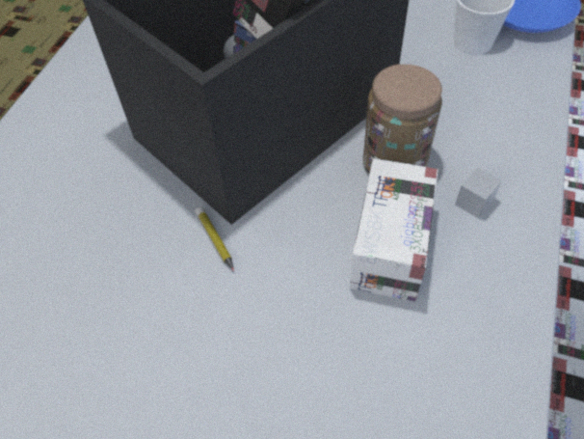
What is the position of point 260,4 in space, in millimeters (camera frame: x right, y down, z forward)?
(-31, -212, 564)

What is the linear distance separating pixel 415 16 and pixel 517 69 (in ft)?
0.585

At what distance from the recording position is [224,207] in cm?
66.5

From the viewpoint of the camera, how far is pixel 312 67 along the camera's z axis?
611mm

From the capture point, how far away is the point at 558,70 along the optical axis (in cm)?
81.4

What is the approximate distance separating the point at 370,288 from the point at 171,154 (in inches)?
11.12

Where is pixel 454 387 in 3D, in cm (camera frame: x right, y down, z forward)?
(15.6, 16.1, 56.9)

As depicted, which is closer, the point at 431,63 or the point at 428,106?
the point at 428,106

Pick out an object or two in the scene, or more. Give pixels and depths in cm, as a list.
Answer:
- jar (402, 116): 61.1 cm
- bowl (539, 2): 89.6 cm
- block (477, 192): 65.3 cm
- pen (215, 236): 66.3 cm

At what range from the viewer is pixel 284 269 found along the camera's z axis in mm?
648

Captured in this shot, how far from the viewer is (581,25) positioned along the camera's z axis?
7.098 feet

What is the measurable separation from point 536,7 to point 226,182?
23.28 inches

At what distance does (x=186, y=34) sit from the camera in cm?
71.1

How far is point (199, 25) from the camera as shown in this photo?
717 mm

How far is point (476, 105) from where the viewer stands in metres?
0.781

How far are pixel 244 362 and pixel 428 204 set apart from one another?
0.813 ft
